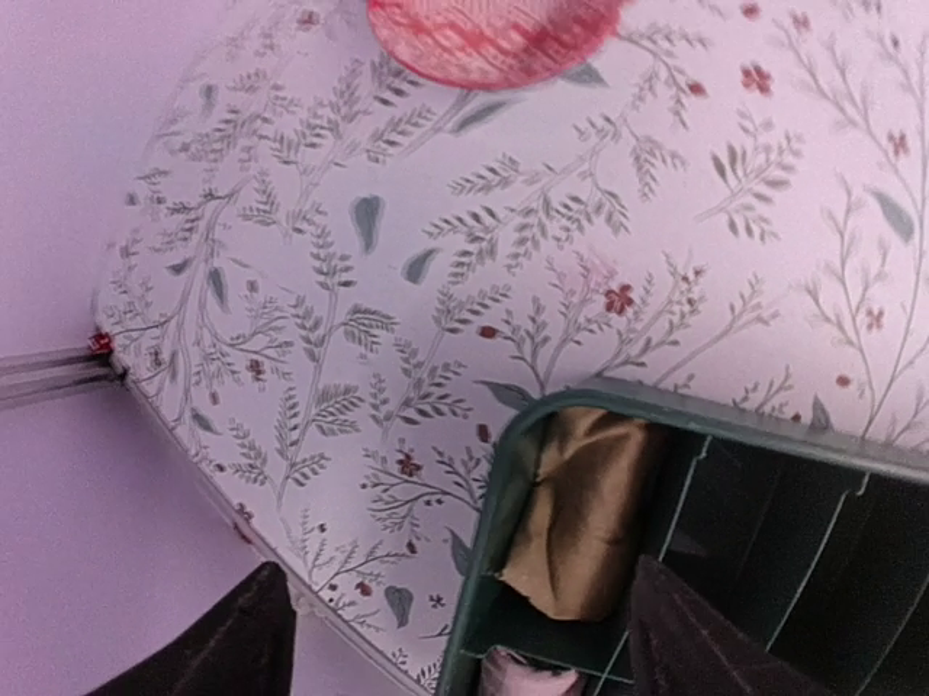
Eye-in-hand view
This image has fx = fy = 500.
- Is the khaki-tan roll at (584, 511) less than 4 cm from the gripper's fingertips?
- nope
